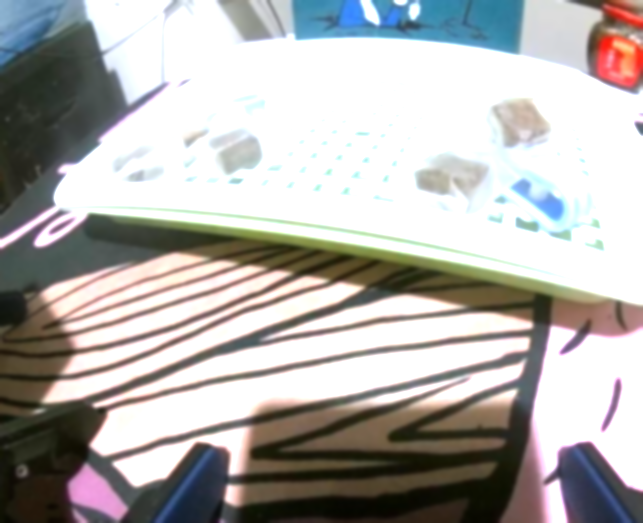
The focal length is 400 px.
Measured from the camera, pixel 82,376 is 6 in away.
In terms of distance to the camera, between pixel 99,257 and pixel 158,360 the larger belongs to pixel 99,257.
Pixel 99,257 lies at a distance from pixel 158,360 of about 4 in.
